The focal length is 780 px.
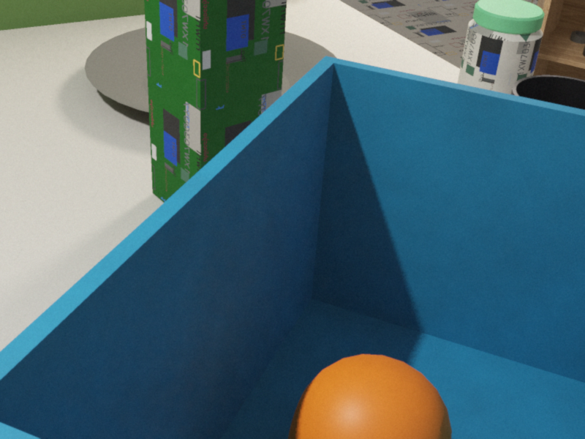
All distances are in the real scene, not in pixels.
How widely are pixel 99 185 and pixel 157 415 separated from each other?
1.115 feet

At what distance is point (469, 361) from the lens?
1.579 feet

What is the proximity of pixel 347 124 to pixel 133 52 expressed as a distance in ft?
1.520

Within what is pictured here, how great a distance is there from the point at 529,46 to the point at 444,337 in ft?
1.071

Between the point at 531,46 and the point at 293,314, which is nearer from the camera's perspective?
the point at 293,314

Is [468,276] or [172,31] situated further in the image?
[172,31]

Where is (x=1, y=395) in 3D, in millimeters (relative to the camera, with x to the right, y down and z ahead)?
(-82, 50, 220)

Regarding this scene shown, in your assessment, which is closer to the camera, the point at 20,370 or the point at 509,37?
the point at 20,370

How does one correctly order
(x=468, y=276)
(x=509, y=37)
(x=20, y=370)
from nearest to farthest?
(x=20, y=370) → (x=468, y=276) → (x=509, y=37)

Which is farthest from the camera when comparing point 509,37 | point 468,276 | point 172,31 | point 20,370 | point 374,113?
point 509,37

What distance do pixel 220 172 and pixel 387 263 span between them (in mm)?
189

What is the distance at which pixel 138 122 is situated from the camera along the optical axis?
0.734m

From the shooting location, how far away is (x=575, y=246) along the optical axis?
430 mm

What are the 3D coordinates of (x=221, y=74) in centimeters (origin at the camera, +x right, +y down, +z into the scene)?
(-4.8, -9.7, 52.6)

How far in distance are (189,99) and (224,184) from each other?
0.717 ft

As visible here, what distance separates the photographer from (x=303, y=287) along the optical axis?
496 millimetres

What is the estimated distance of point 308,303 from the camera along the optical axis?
518 millimetres

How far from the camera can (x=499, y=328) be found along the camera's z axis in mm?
476

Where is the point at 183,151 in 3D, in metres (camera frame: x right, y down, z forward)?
(-0.079, -0.049, 0.566)

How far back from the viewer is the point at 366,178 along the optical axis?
0.461 meters

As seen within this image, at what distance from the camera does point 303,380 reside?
0.458 m

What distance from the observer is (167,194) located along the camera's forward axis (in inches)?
23.94

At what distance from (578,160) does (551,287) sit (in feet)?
0.269
